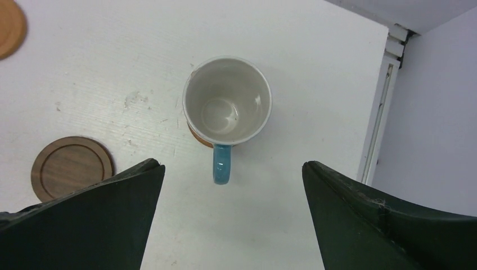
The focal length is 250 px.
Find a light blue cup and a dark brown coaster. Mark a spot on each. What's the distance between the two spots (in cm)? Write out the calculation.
Light blue cup: pixel (227, 94), depth ≈ 29.5 cm
Dark brown coaster: pixel (73, 162), depth ≈ 28.9 cm
Difference in the image plane ≈ 20.1 cm
Depth difference = 29.5 - 28.9 = 0.6 cm
Distance = sqrt(difference in the image plane^2 + depth difference^2) = sqrt(20.1^2 + 0.6^2) = 20.1 cm
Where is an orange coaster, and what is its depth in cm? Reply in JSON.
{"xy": [12, 16], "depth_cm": 29.3}
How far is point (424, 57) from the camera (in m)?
0.38
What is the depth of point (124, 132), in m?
0.31
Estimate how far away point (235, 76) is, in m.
0.25
